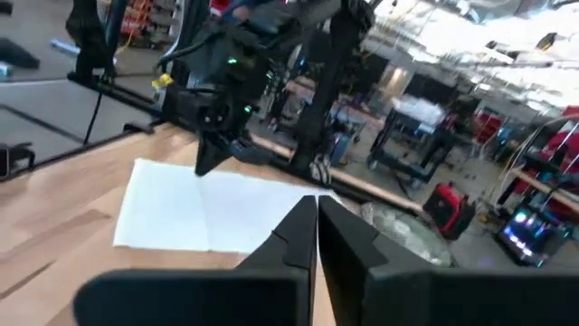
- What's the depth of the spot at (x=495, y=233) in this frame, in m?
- 3.798m
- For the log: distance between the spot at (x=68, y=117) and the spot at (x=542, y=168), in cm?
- 513.1cm
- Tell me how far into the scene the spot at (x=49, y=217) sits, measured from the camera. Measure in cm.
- 35.0cm
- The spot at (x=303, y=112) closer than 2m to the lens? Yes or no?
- yes
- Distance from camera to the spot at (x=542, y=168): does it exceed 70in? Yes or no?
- yes
